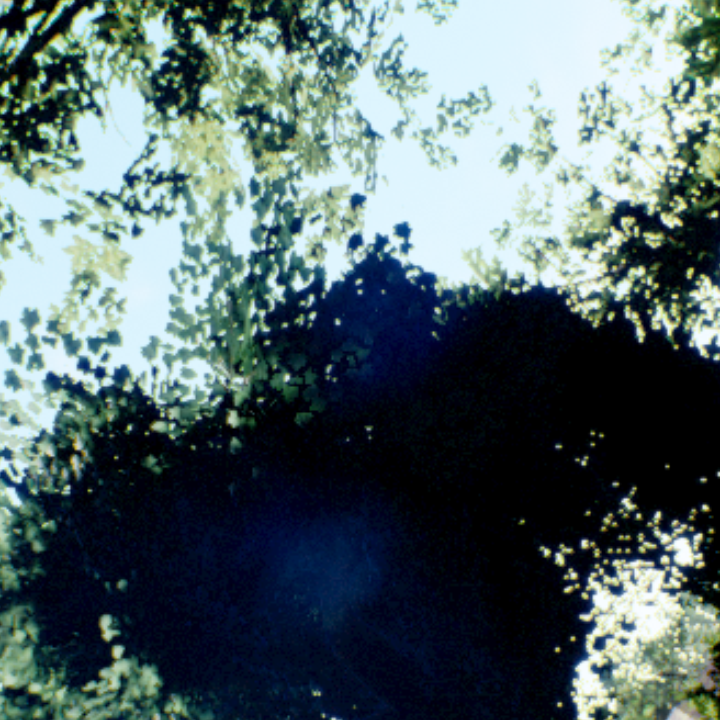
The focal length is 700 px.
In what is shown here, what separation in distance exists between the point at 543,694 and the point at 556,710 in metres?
1.10

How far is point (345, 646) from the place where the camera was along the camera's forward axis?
23.3 meters

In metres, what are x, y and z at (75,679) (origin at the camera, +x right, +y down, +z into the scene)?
(-8.33, 9.40, 19.25)

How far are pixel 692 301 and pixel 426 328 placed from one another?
3562cm

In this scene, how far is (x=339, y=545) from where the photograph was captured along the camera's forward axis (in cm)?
2729

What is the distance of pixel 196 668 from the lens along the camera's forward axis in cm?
1948

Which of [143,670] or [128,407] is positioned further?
[128,407]

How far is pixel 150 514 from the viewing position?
2220cm

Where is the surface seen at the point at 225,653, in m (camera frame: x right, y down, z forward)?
(-3.86, 8.40, 18.87)

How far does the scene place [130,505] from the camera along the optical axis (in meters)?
24.2

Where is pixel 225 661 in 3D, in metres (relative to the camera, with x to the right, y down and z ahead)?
(-4.08, 9.13, 19.88)

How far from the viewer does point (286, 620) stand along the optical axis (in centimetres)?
2452

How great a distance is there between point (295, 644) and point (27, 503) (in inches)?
548

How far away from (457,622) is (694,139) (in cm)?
2814

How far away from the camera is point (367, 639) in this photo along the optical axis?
2384cm

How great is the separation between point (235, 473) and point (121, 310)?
16.1 meters

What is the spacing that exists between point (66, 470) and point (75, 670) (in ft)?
22.9

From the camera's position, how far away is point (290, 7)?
44.4 ft

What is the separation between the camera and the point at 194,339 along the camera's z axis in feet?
65.9
